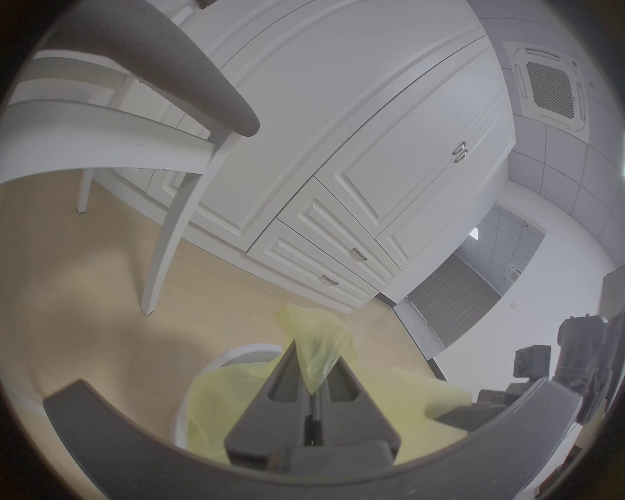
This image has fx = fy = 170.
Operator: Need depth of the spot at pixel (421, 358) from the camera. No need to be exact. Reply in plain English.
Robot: It's about 159 cm away.
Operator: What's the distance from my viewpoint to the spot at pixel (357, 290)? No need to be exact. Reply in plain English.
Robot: The camera is 92 cm from the spot at pixel (357, 290).
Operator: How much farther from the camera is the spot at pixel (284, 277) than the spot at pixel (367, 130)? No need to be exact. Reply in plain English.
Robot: Depth difference is 28 cm.
